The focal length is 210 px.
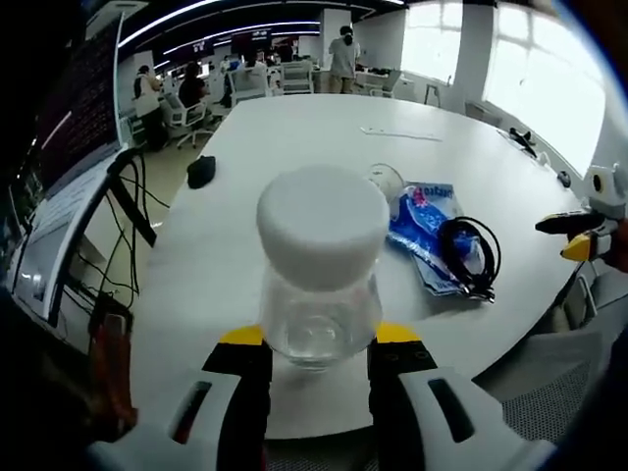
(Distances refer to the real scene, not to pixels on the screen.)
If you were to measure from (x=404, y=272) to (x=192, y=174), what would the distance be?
0.395 m

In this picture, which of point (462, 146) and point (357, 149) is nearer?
point (357, 149)

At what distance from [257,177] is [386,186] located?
0.232 metres

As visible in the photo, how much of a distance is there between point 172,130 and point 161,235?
3126 mm

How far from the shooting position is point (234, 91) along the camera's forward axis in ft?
6.305

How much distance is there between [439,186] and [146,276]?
485mm

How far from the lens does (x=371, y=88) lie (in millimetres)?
2532

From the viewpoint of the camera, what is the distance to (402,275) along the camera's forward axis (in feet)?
0.759

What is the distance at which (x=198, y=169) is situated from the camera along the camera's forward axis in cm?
33.6

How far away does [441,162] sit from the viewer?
0.436m

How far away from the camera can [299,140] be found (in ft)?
1.525

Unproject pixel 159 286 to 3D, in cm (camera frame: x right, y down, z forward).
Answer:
(-21.5, 7.0, 20.8)

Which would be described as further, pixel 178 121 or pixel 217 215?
pixel 178 121

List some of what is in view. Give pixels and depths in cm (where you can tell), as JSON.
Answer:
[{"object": "black mouse", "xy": [201, 172], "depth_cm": 33.7}, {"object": "tipped paper cup", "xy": [386, 180], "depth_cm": 25.3}, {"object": "thin white strip", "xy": [397, 134], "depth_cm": 52.9}, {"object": "monitor stand", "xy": [128, 196]}, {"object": "blue packet", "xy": [424, 218], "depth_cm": 26.7}, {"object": "clear water bottle", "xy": [320, 294]}]

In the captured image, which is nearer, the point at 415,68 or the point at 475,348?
the point at 475,348

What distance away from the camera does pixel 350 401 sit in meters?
0.141

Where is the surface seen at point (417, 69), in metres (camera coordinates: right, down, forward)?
(1.974, -3.334, 2.835)

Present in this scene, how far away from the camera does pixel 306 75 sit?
2376mm
